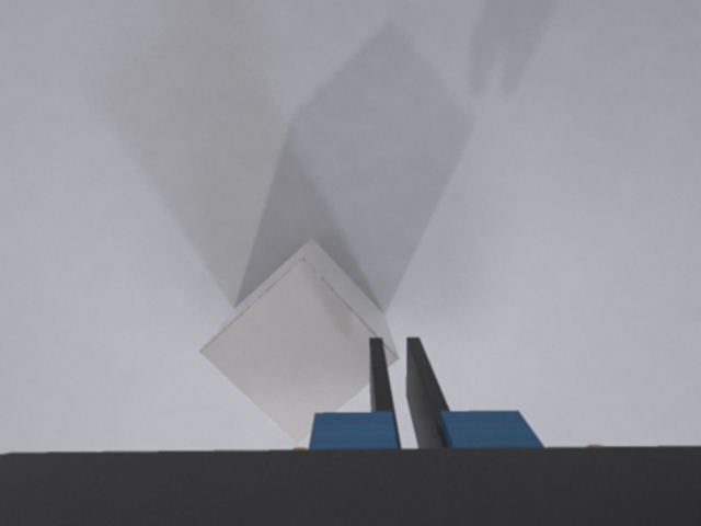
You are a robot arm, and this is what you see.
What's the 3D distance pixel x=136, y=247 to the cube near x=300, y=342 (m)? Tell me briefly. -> The 3D distance between pixel x=136, y=247 and the cube near x=300, y=342 comes to 0.082 m.
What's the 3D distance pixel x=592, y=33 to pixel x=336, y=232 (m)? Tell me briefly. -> The 3D distance between pixel x=592, y=33 and pixel x=336, y=232 comes to 0.117 m.
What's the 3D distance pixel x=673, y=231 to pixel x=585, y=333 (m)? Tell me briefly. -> The 3D distance between pixel x=673, y=231 and pixel x=585, y=333 comes to 0.052 m.
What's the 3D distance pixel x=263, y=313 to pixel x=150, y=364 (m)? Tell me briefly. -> The 3D distance between pixel x=263, y=313 and pixel x=150, y=364 comes to 0.078 m.
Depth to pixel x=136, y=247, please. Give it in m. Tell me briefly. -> The z-distance from the camera to pixel x=136, y=247 is 0.159 m.
